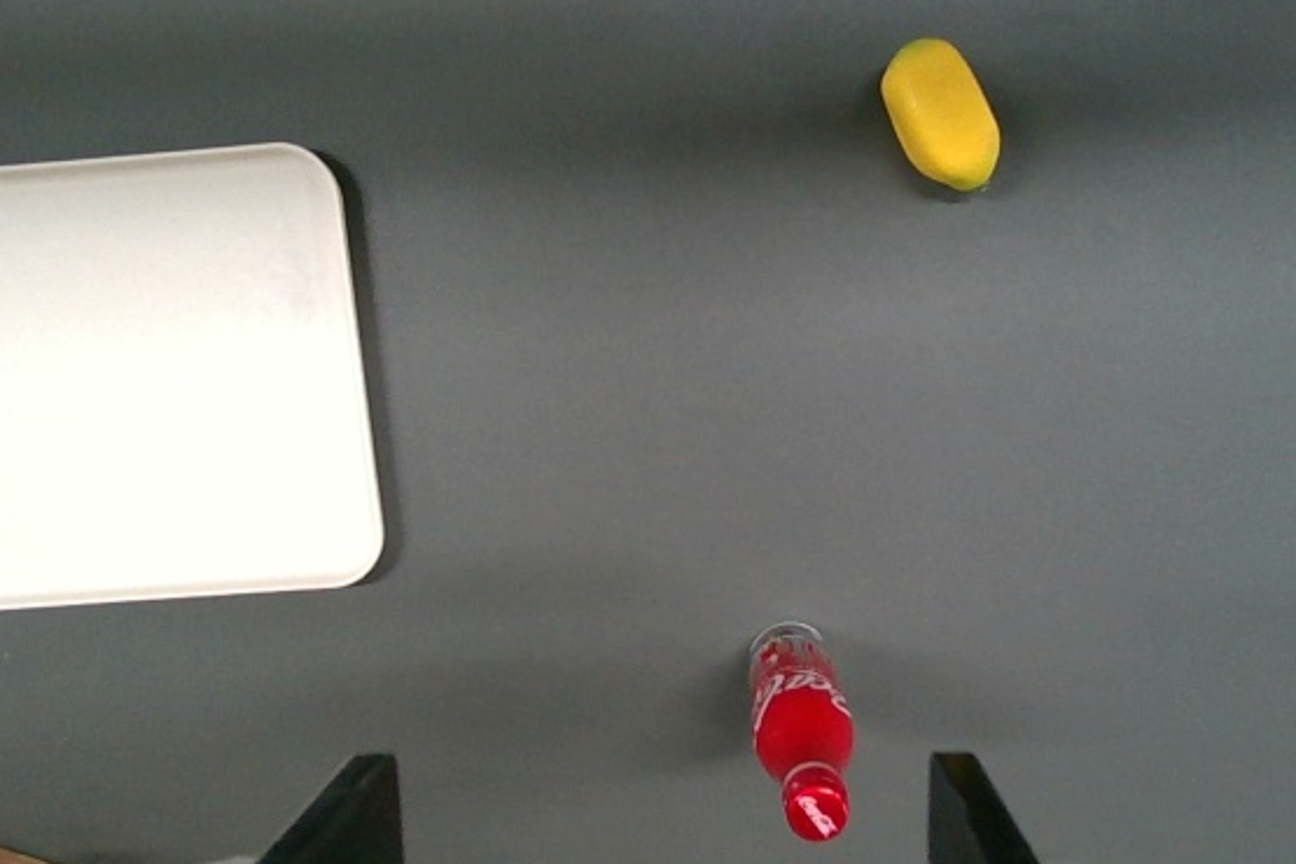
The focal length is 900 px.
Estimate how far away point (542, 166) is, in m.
0.529
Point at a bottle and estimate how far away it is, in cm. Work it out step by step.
Pixel: (799, 732)
Opposite edges: (752, 735), (855, 731)
Span in pixels = sqrt((855 - 752)^2 + (735 - 731)^2) = 103 px
Physical span: about 5.0 cm
Distance from the camera = focal length * physical span / span in pixels = 900 * 5.0 / 103 = 43.7 cm
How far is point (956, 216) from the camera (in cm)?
52.9
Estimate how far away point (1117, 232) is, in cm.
52.8
